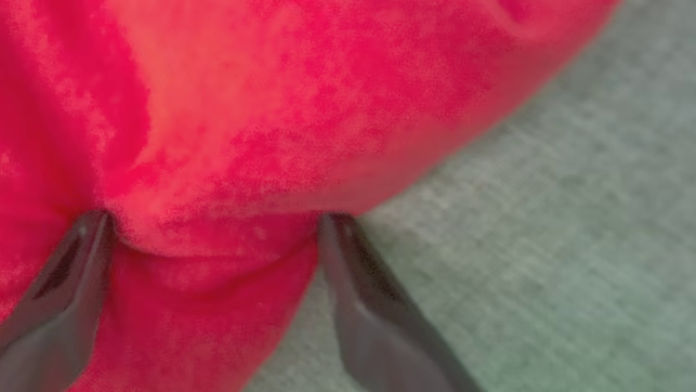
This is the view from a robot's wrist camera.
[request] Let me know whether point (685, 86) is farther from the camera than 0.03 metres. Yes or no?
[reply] Yes.
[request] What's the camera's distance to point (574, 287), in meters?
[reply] 0.073
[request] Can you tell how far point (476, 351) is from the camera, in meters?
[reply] 0.078
